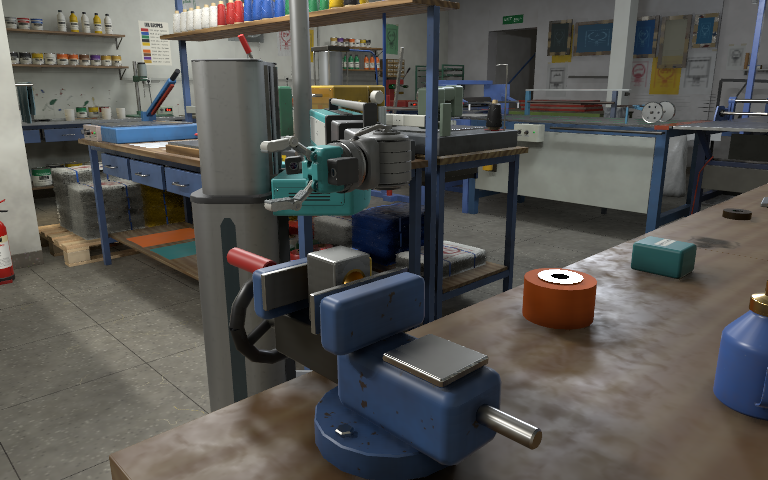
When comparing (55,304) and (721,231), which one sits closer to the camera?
(721,231)

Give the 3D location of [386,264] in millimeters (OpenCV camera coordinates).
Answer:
(14, 136, 3215)

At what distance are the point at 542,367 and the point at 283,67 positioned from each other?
8.197 metres

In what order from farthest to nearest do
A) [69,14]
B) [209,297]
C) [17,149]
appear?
[69,14] → [17,149] → [209,297]

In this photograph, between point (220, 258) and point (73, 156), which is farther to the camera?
point (73, 156)

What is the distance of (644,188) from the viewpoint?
14.090ft

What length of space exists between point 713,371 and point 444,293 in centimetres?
220.1

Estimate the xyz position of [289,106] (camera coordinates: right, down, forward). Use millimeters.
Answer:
(-504, -712, 3078)

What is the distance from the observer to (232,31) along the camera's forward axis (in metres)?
3.453

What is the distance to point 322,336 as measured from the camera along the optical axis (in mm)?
490

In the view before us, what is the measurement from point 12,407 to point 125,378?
401 mm

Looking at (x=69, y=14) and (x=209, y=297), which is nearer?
(x=209, y=297)

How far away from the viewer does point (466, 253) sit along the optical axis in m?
3.143

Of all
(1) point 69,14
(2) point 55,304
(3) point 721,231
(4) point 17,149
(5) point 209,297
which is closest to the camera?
(3) point 721,231

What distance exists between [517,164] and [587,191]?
1.802 metres

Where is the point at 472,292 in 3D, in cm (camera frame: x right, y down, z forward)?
(52.2, 31.0, 340.6)

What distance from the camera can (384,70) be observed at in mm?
2692

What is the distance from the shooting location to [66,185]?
420.5 centimetres

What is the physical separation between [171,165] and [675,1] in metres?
7.467

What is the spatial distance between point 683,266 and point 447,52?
33.687ft

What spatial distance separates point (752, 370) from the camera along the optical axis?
54.6 cm

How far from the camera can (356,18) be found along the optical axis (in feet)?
9.306

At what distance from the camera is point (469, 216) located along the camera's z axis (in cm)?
541.4
